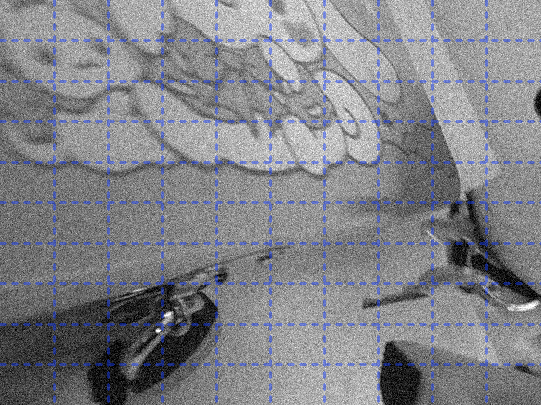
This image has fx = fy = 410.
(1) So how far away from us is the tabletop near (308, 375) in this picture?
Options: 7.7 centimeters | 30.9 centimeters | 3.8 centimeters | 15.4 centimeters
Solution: 15.4 centimeters
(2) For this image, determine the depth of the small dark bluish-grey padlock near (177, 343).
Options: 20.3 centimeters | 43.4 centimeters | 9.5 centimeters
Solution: 9.5 centimeters
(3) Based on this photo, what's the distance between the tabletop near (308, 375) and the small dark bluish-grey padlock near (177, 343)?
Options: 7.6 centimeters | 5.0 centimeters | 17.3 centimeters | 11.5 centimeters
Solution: 7.6 centimeters
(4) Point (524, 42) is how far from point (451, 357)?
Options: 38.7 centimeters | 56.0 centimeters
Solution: 56.0 centimeters
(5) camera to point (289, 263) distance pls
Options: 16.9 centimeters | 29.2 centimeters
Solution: 16.9 centimeters
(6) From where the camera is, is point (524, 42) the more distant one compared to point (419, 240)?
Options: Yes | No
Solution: Yes
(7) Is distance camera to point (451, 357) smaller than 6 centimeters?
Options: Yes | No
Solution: No
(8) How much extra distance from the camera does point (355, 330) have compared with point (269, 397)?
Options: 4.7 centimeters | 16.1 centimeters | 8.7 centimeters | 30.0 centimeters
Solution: 4.7 centimeters
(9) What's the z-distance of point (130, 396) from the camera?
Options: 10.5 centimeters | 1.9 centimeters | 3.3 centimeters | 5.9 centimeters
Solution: 10.5 centimeters
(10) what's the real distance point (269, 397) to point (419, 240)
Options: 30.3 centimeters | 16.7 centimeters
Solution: 16.7 centimeters
